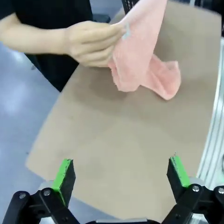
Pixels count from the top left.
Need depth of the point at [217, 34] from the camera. 0.723 metres.
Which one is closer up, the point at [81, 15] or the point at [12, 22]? The point at [12, 22].
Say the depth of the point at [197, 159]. 0.506 metres.
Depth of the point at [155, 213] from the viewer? 0.465 metres.
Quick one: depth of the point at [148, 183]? 0.510 metres.
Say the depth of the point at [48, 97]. 1.794 metres.
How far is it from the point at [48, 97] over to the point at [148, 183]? 1.575 metres.
